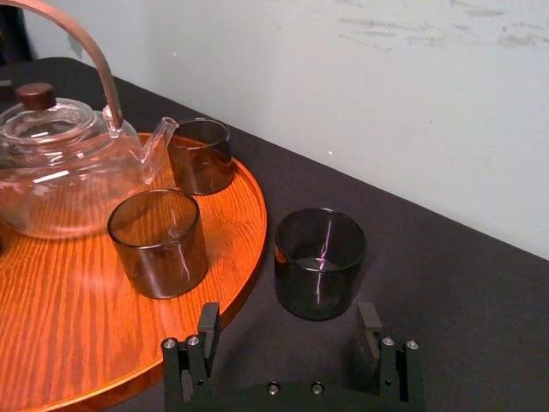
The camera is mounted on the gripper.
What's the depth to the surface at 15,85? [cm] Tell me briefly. I'd estimate 63.6 cm.
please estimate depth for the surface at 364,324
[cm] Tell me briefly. About 16.3 cm.
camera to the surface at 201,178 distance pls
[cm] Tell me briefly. That's 35.5 cm.
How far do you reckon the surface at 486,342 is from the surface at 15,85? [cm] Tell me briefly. That's roughly 83.0 cm.
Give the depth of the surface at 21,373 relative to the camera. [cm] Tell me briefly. It's about 21.7 cm away.
